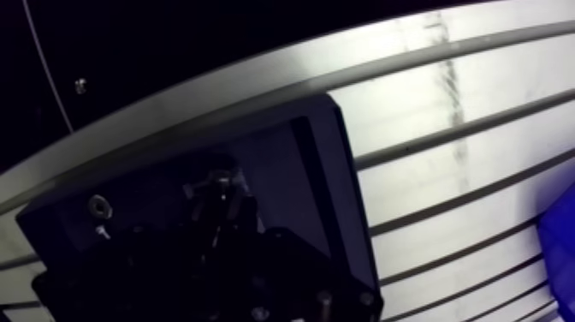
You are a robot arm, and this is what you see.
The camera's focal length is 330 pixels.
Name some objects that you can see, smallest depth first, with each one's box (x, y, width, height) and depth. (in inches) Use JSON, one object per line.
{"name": "small metal part", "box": [359, 292, 16, 14], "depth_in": 3.7}
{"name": "small metal part", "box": [88, 194, 25, 25], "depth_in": 7.3}
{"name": "small metal part", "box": [74, 78, 13, 17], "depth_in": 7.5}

